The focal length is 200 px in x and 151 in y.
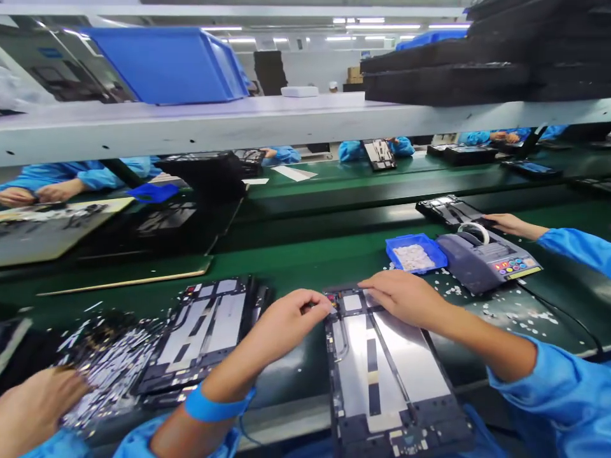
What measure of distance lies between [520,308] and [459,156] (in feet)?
3.560

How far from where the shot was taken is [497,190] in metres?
0.881

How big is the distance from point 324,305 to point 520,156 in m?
1.554

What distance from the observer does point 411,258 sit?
20.73 inches

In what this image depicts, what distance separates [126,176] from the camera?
3.555 feet

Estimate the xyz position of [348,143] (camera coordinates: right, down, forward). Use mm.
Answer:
(252, -666, 1170)

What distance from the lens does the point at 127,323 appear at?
56.9cm

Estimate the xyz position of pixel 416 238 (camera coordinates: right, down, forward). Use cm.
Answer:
(32.2, 3.7, 53.8)

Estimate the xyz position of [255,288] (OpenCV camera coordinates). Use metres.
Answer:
(-0.113, 0.185, 0.516)

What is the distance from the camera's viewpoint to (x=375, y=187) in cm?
109.0

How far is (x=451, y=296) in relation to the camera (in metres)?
0.418

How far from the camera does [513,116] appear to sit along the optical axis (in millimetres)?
259

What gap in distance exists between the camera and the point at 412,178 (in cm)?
108.2

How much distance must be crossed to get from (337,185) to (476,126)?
0.875 metres

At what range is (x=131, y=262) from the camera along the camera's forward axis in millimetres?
1083

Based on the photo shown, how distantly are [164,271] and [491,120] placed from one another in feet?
4.202

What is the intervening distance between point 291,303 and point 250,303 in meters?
0.235
